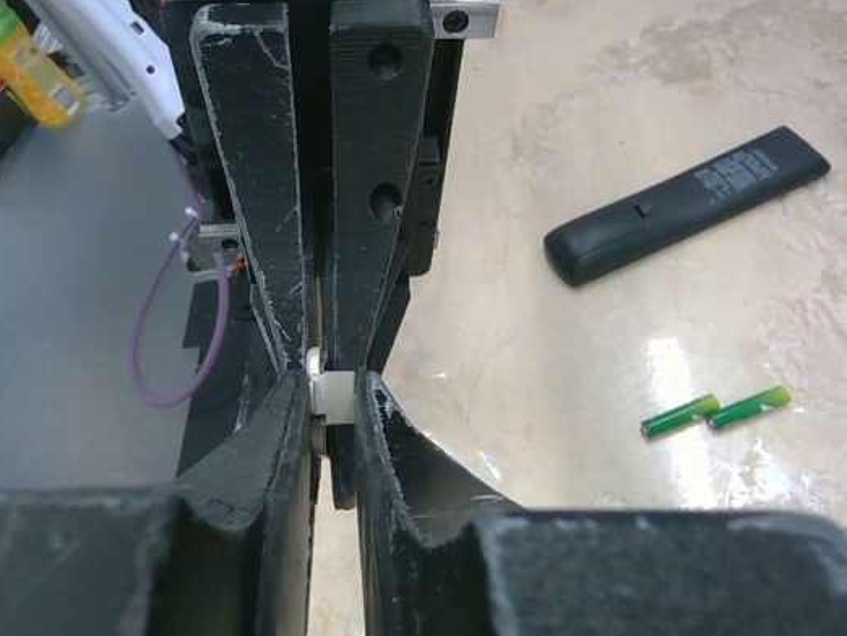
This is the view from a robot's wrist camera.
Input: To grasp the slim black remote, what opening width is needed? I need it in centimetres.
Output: 4.3
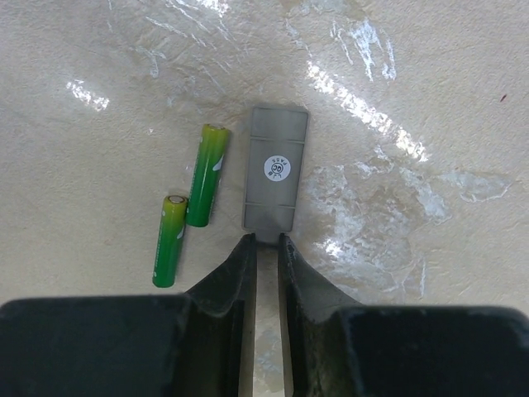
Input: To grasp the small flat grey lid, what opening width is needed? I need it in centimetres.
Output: 2.3
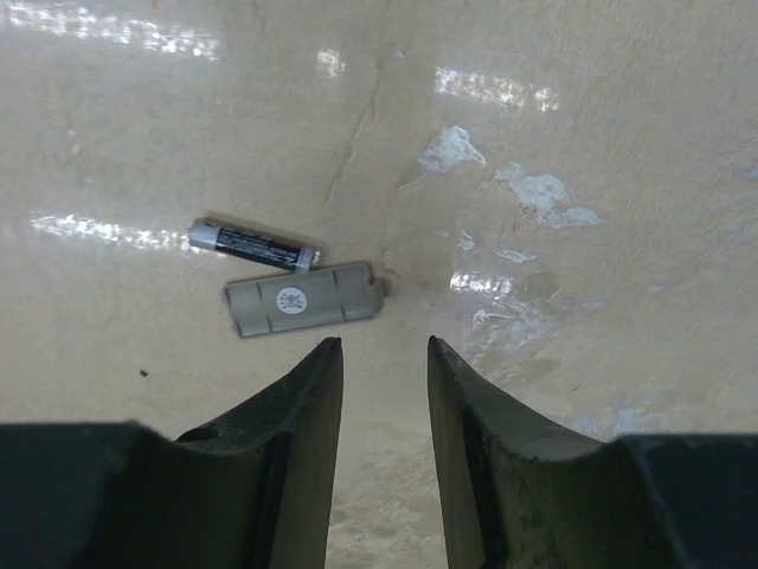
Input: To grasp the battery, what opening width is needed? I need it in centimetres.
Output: 1.1
